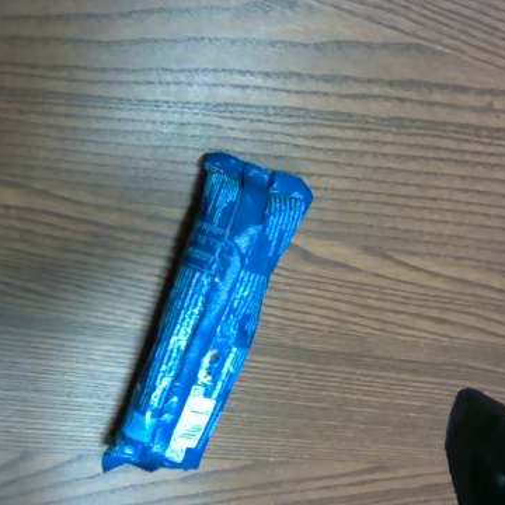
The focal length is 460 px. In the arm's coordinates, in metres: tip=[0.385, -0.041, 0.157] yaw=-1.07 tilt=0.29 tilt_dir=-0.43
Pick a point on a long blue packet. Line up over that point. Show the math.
Long blue packet: at (257, 198)
Spot straight below the gripper: (131, 231)
Gap right in the image ~ 0.063 m
Gap up in the image ~ 0.020 m
Image right, in the arm's axes = (cos(yaw), sin(yaw)) = (cos(-1.07), sin(-1.07)) = (0.480, -0.877)
Image up, in the arm's axes = (-sin(yaw), cos(yaw)) = (0.877, 0.480)
Move = gap right * image right + gap up * image up = 0.063 * (0.480, -0.877) + 0.020 * (0.877, 0.480) = (0.048, -0.046) m
Target = tip + move = (0.385, -0.041) + (0.048, -0.046) = (0.433, -0.087) m
Distance to move = sqrt(0.048**2 + (-0.046)**2) = 0.066 m
Lined up before moving (within 0.02 m)? 0.066 >= 0.02, so no
